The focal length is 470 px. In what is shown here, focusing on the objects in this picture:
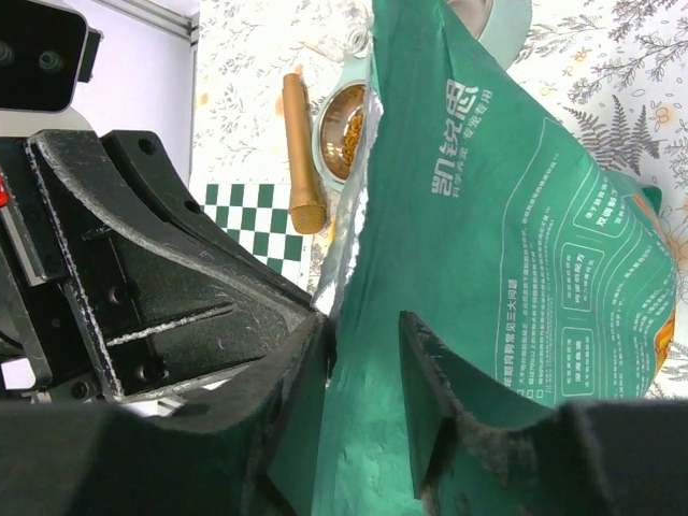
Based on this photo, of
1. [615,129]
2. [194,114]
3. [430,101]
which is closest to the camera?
[430,101]

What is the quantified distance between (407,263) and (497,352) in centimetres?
5.8

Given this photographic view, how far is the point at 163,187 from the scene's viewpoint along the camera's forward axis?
7.02 inches

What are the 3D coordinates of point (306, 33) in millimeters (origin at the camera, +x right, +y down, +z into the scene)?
(-52, -321, 671)

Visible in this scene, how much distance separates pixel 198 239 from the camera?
0.546 ft

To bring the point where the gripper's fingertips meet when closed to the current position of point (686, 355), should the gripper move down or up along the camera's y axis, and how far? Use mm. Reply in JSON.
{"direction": "down", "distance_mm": 60}

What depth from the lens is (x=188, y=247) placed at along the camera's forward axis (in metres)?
0.159

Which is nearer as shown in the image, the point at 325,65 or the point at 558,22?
the point at 558,22

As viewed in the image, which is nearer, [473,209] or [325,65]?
[473,209]

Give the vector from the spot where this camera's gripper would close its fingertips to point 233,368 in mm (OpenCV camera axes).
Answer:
(-44, 18, 12)

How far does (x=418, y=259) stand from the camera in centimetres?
15.0

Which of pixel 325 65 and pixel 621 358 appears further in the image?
pixel 325 65

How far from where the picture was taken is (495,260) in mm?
170

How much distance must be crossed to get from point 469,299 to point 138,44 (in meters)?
0.936

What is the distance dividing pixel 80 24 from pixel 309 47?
53.1 centimetres

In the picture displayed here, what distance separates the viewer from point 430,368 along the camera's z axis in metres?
0.094

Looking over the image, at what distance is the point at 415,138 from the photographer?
137 millimetres

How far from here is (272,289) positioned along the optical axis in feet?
0.507

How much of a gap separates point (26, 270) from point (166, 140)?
840mm

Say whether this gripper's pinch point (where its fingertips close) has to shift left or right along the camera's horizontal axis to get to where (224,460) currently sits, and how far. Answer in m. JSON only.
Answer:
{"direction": "left", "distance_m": 0.018}

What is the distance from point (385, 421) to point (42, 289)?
0.418ft

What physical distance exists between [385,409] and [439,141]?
0.086 m

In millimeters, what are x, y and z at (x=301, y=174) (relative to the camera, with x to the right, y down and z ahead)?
(-56, -110, 623)

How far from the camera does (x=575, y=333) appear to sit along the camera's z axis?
0.205 m

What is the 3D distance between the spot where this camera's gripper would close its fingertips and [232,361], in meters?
0.049

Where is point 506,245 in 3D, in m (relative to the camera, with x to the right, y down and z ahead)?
(0.062, -0.005, 0.174)

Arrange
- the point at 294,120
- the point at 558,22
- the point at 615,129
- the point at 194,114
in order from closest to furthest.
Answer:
1. the point at 615,129
2. the point at 558,22
3. the point at 294,120
4. the point at 194,114
